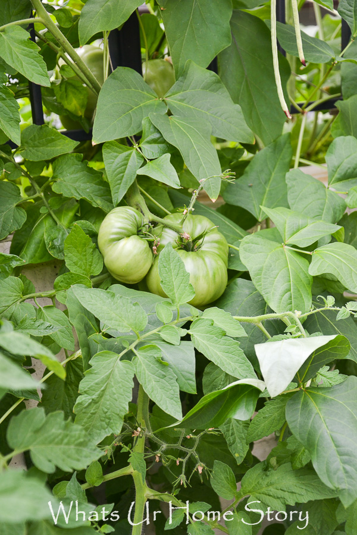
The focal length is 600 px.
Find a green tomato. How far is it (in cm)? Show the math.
Location: (195, 258)
Edges: (179, 213), (209, 301)
Apparent size = sqrt((209 - 179)**2 + (301 - 213)**2) = 93 px
True size ~ 9.1 cm
Depth = focal length * true size / apparent size = 600 * 9.1 / 93 = 58.7 cm
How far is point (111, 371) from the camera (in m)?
0.46
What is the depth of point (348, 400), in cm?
49.9
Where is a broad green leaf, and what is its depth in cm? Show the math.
Location: (254, 75)
Edges: (238, 9), (268, 143)
Apparent size = sqrt((268 - 238)**2 + (143 - 9)**2) = 137 px
True size ~ 15.8 cm
Depth = focal length * true size / apparent size = 600 * 15.8 / 137 = 69.2 cm
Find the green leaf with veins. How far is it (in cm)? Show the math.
Location: (193, 148)
Edges: (156, 113), (220, 187)
Apparent size = sqrt((220 - 156)**2 + (187 - 113)**2) = 98 px
True size ~ 9.6 cm
Depth = focal length * true size / apparent size = 600 * 9.6 / 98 = 58.8 cm
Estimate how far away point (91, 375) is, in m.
0.45
